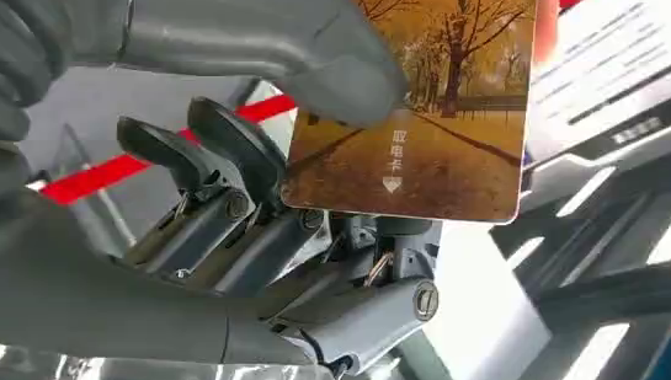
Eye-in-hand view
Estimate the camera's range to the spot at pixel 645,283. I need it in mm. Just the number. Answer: 3590
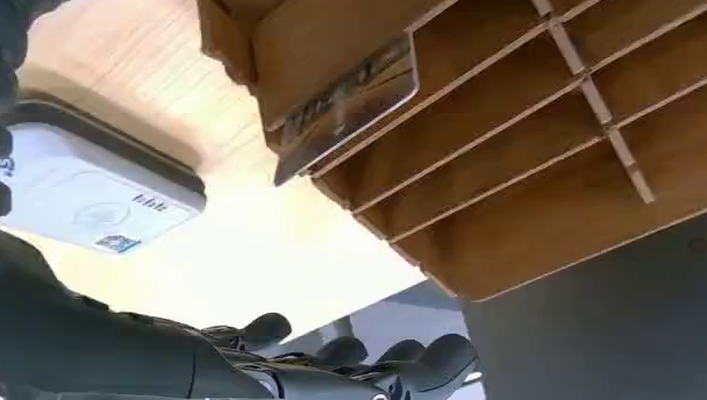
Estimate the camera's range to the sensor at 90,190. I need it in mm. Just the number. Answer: 282
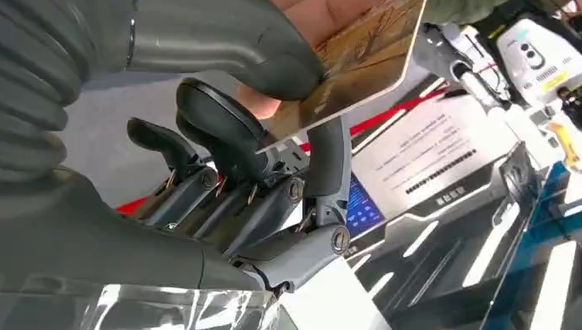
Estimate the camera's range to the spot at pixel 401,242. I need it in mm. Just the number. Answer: 6471
